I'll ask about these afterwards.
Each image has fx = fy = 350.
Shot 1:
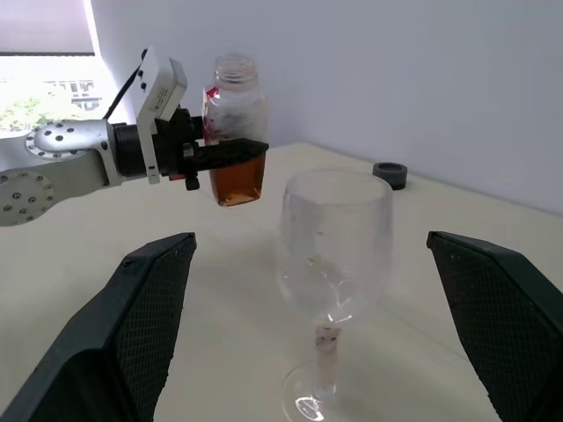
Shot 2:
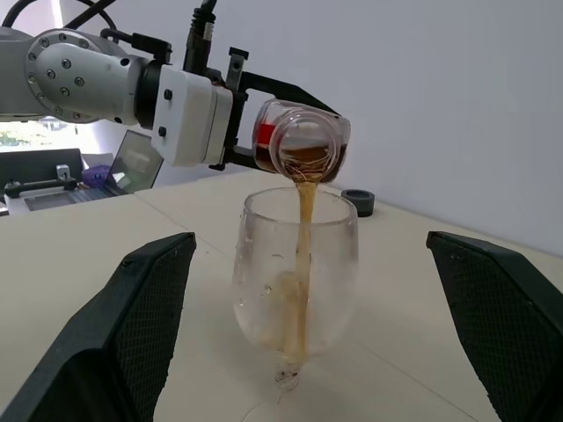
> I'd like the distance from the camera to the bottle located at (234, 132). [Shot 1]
303 millimetres
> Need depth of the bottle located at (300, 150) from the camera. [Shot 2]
181 millimetres
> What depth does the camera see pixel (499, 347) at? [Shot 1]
72 millimetres
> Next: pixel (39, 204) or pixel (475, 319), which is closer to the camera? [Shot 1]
pixel (475, 319)
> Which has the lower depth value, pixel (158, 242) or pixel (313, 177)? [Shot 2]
pixel (158, 242)
